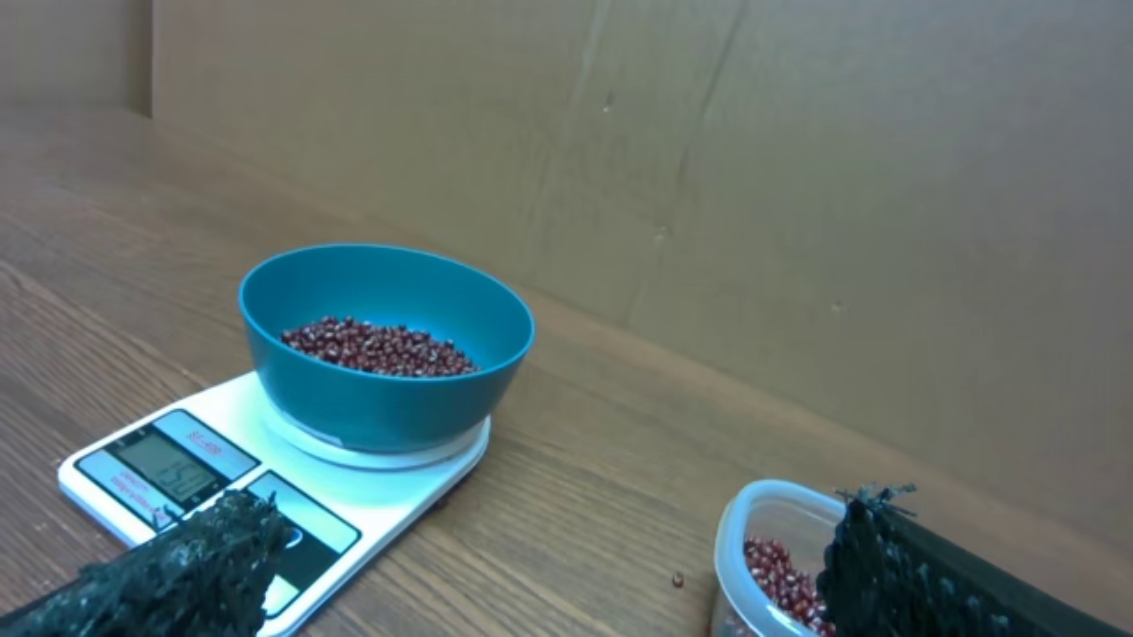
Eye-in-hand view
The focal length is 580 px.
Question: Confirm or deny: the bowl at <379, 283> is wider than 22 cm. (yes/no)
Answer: No

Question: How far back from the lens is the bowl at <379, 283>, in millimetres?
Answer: Roughly 410 mm.

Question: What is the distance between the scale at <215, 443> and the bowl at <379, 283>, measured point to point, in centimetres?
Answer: It comes to 14.7 cm.

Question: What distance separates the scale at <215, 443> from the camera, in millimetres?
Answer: Its depth is about 313 mm.

